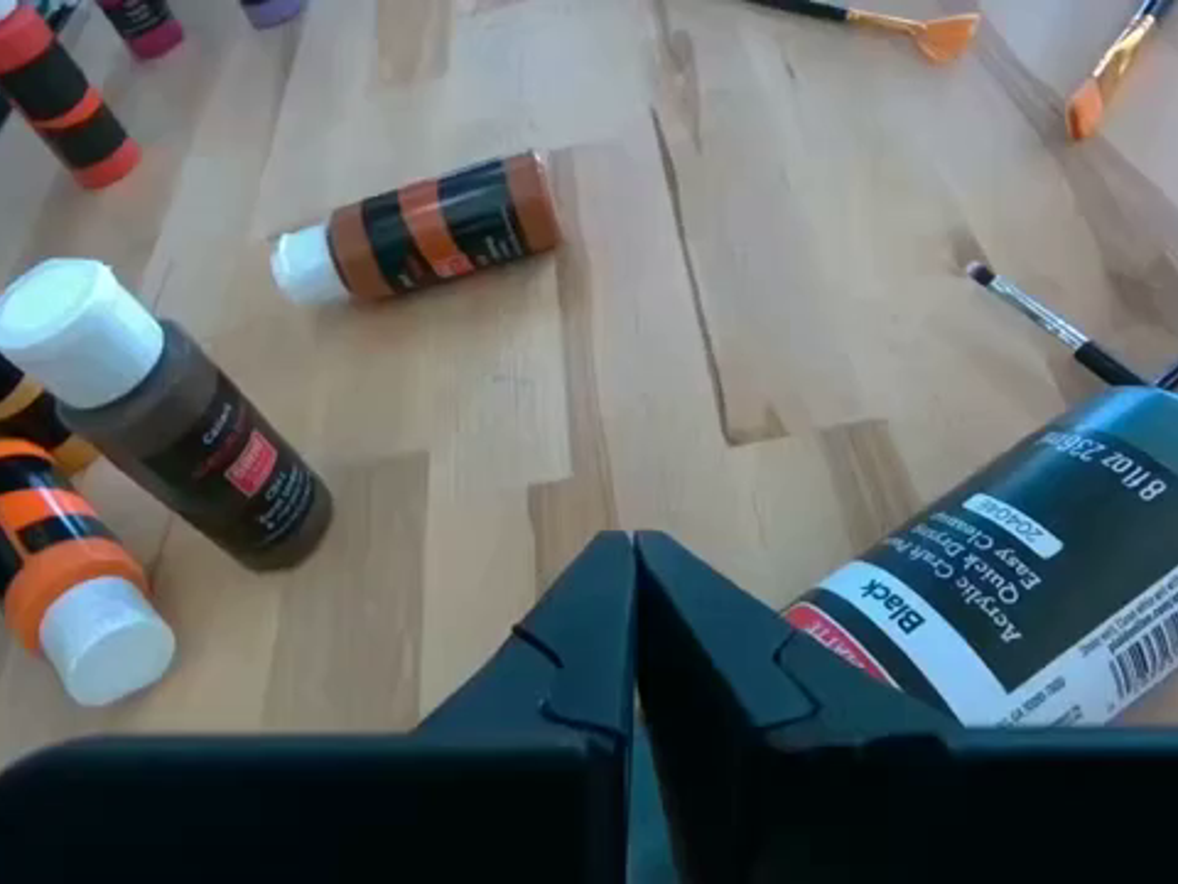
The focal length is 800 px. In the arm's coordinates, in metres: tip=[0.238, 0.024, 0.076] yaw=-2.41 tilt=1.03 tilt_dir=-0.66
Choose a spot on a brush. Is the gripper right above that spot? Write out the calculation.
Brush: pixel (1083, 109)
Going straight down, the gripper lands at: (729, 746)
Gap right in the image ≈ 0.136 m
Gap up in the image ≈ 0.187 m
Image right, in the arm's axes = (cos(yaw), sin(yaw)) = (cos(-2.41), sin(-2.41)) = (-0.744, -0.668)
Image up, in the arm's axes = (-sin(yaw), cos(yaw)) = (0.668, -0.744)
Move = gap right × image right + gap up × image up = 0.136 × (-0.744, -0.668) + 0.187 × (0.668, -0.744) = (0.024, -0.230) m
Target = tip + move = (0.238, 0.024) + (0.024, -0.230) = (0.262, -0.206) m
Distance to move = √(0.024² + (-0.230)²) = 0.231 m
Lined up (within 0.02 m)? 0.231 ≥ 0.02, so no
